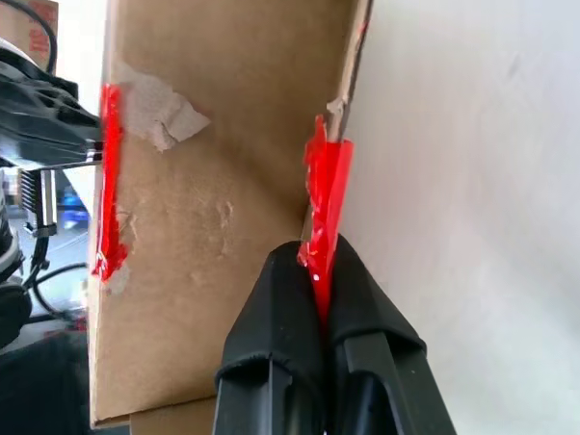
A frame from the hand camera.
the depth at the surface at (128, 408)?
14.0 cm
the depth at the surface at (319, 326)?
6.3 cm
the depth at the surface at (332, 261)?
6.9 cm
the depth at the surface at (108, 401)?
13.4 cm
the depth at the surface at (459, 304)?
10.9 cm
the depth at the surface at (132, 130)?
9.5 cm
